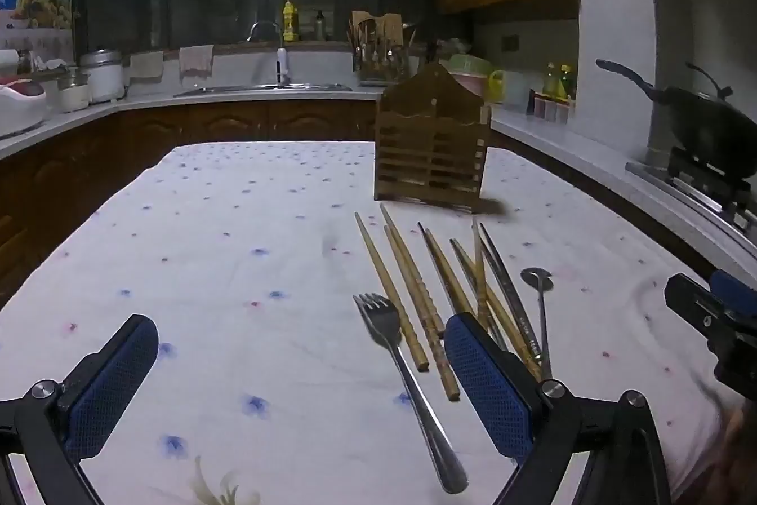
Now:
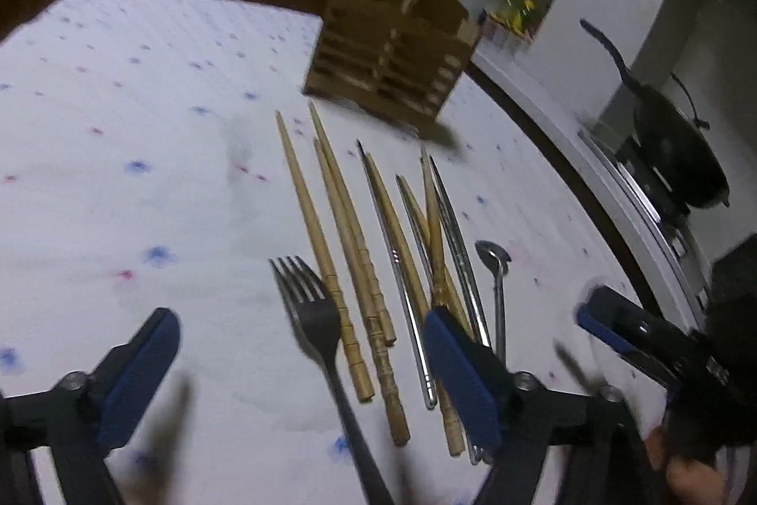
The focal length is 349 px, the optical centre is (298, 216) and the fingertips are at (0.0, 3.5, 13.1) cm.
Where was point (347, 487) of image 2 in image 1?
[411, 428]
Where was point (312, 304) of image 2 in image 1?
[378, 310]
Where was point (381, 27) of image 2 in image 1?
[423, 134]
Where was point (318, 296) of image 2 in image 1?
[382, 305]
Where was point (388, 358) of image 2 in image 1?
[440, 342]
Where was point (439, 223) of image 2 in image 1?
[485, 262]
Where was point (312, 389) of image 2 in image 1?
[384, 364]
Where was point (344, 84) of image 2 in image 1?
[405, 185]
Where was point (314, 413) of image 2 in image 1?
[385, 377]
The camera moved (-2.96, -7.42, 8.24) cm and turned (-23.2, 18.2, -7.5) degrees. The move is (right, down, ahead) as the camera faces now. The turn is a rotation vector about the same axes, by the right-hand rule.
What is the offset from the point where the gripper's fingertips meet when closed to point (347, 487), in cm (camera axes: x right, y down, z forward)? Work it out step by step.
In image 1: (411, 428)
Lens distortion: too large to triangulate
Estimated depth ≈ 11.7 cm
Right of the camera ≈ 2.1 cm
Down from the camera ≈ 11.8 cm
From the fingertips = (right, down, depth) - fingertips = (2.1, 11.8, 11.7) - (0.0, 3.5, 13.1) = (2.1, 8.3, -1.4) cm
Between the fingers? no
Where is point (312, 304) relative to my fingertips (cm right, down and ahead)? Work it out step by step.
In image 1: (378, 310)
Lens distortion: small
Corrected for the turn = (378, 310) rotated by (23.2, -18.2, 7.5) degrees = (261, 167)
Parallax in y = 167 - 304 = -137 px
Pixels from centre = 167 - 216 = -49 px
Depth = (focal length × move down - pixels from centre × move ahead) / parallax = (349 × (-7.42) - (-49) × 8.24) / (-137) = (-2589.58 - (-403.76)) / (-137) = -2185.82 / (-137) = 16.0 cm
Right of the camera = (x - centre x) × depth / focal length = (312 - 298) × 16.0 / 349 = 0.6 cm
Down from the camera = (y - centre y) × depth / focal length = (304 - 216) × 16.0 / 349 = 4.0 cm
From the fingertips = (right, down, depth) - fingertips = (0.6, 4.0, 16.0) - (0.0, 3.5, 13.1) = (0.6, 0.5, 2.9) cm
Between the fingers? no
